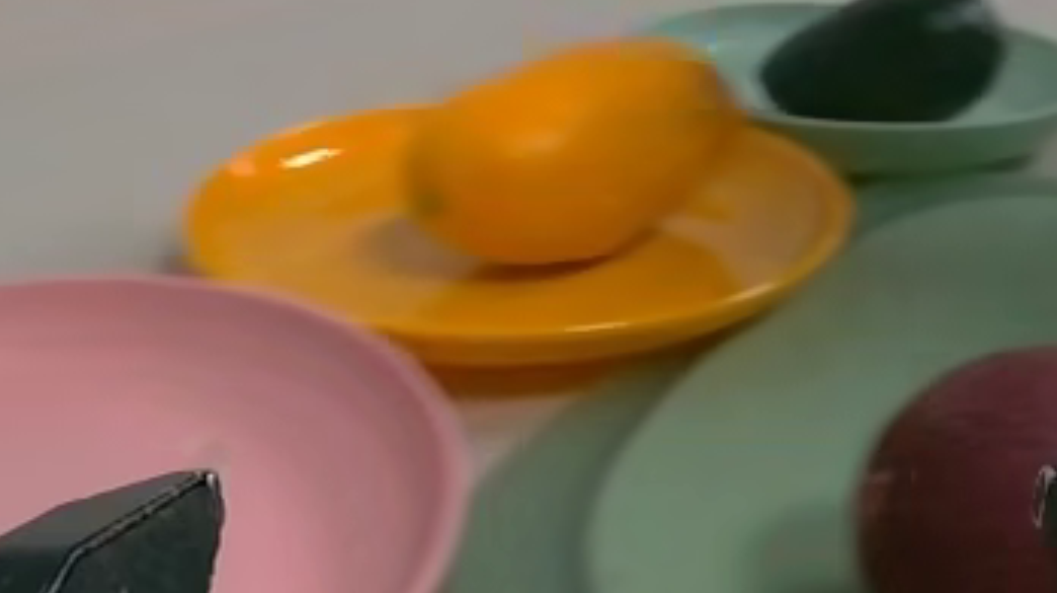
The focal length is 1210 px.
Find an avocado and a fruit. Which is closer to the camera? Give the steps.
Avocado: at (918, 50), depth ≈ 43.5 cm
Fruit: at (545, 165), depth ≈ 32.0 cm
Comparison: 32.0 < 43.5
Closer to the camera: fruit
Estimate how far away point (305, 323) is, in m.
0.275
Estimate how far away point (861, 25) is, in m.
0.439
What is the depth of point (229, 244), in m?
0.345
